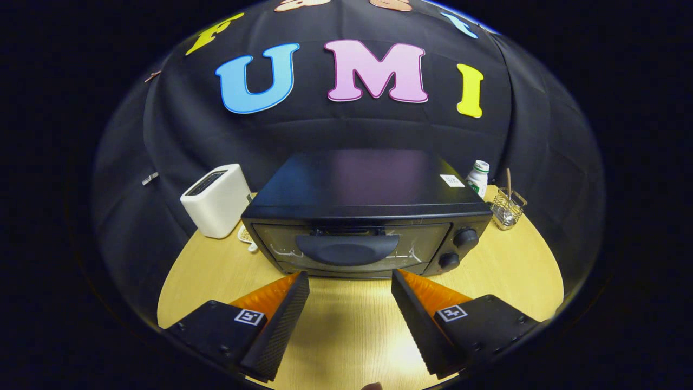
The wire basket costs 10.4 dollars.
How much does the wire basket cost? 10.4 dollars
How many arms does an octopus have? Eight arms
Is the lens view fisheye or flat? Fisheye
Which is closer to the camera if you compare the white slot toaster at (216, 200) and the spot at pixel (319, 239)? the spot at pixel (319, 239)
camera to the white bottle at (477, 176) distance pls 30.6 cm
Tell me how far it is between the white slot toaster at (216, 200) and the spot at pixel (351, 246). 40.6 cm
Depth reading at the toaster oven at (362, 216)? 17.8 cm
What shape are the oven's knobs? The knobs are round.
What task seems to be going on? Reaching toward the toaster oven
